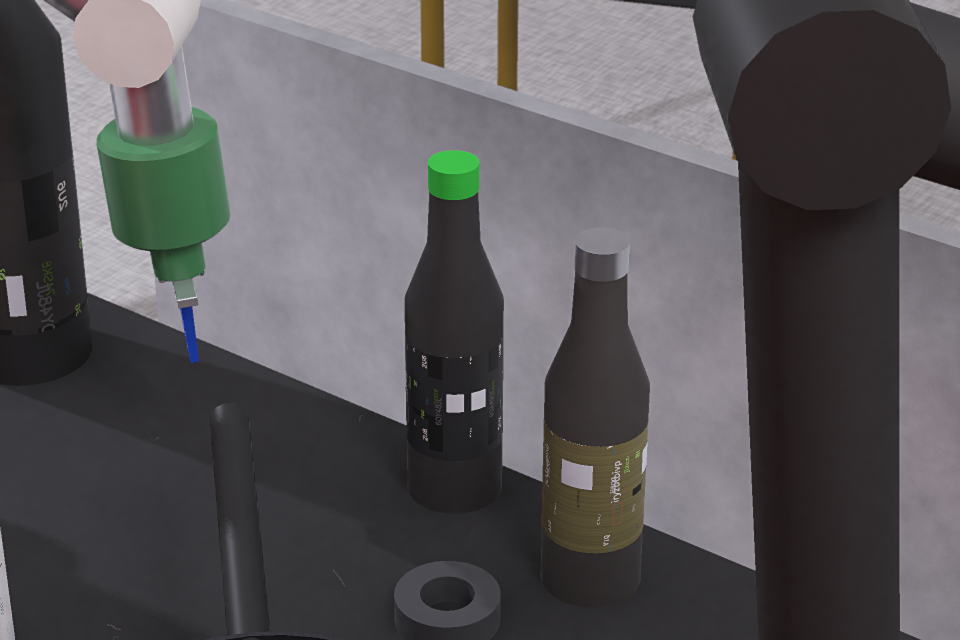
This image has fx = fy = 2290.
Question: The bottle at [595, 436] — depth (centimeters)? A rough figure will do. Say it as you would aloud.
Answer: one hundred twenty-eight centimetres

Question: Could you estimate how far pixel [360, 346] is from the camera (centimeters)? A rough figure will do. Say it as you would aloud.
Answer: one hundred eighty centimetres

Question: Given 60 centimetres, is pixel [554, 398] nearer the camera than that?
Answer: no

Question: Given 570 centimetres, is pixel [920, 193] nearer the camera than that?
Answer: yes

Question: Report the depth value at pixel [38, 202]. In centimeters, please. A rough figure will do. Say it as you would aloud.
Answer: one hundred forty-nine centimetres

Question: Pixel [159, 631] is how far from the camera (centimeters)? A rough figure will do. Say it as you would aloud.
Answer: one hundred thirty-three centimetres

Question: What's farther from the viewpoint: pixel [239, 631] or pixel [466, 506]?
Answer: pixel [466, 506]

